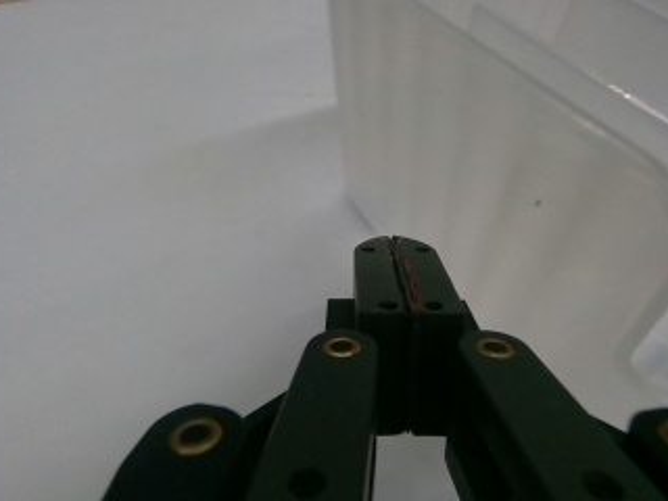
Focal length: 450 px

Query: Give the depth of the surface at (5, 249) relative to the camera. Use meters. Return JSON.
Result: {"value_m": 0.165}
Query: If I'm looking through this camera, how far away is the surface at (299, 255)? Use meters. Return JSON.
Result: {"value_m": 0.164}
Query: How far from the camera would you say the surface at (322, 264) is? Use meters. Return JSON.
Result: {"value_m": 0.162}
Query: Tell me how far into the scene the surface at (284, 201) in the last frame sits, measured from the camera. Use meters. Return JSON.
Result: {"value_m": 0.181}
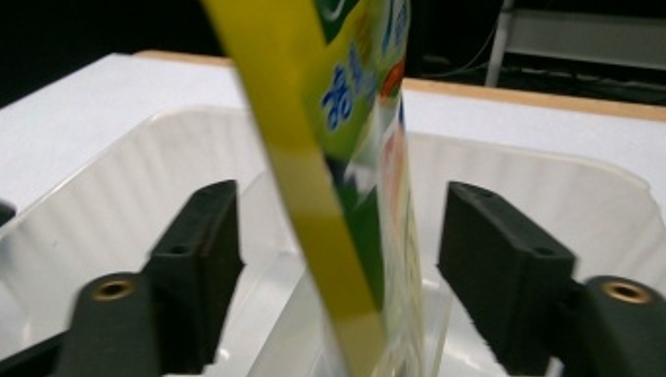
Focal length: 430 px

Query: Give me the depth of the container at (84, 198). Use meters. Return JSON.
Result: {"value_m": 0.190}
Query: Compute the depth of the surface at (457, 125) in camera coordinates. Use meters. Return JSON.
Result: {"value_m": 0.381}
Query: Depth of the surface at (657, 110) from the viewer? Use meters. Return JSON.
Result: {"value_m": 0.419}
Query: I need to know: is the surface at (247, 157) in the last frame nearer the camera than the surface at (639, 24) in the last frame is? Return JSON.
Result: {"value": true}
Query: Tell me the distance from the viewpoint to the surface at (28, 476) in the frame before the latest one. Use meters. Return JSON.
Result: {"value_m": 0.118}
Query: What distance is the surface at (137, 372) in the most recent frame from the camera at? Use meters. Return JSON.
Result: {"value_m": 0.050}
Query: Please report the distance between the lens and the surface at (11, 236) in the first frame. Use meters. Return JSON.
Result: {"value_m": 0.169}
